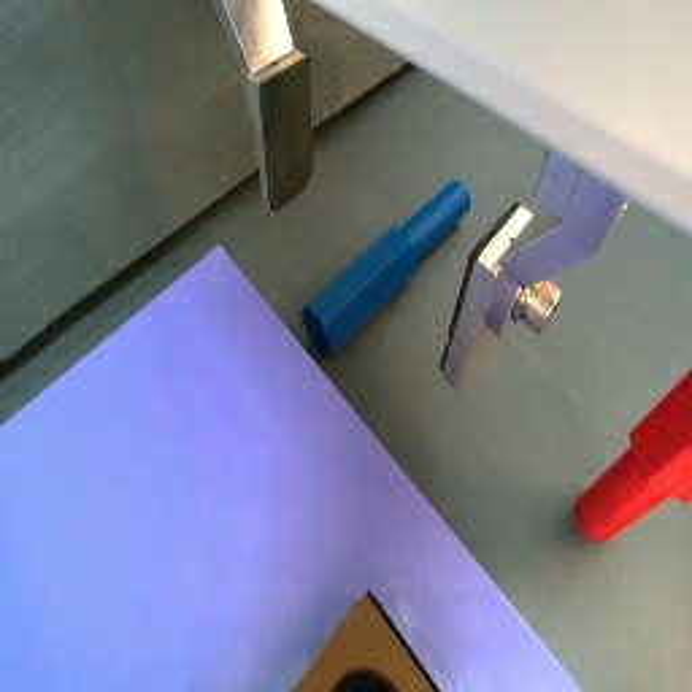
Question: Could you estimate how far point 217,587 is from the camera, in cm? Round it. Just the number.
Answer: 10

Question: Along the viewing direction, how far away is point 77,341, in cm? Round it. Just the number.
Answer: 20

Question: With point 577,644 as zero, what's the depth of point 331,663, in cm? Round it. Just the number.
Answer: -6

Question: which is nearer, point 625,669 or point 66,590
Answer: point 66,590

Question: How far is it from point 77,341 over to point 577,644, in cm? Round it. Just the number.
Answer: 23

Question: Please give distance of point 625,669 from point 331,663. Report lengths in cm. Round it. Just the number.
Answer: 12

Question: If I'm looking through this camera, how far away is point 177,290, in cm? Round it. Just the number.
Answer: 14

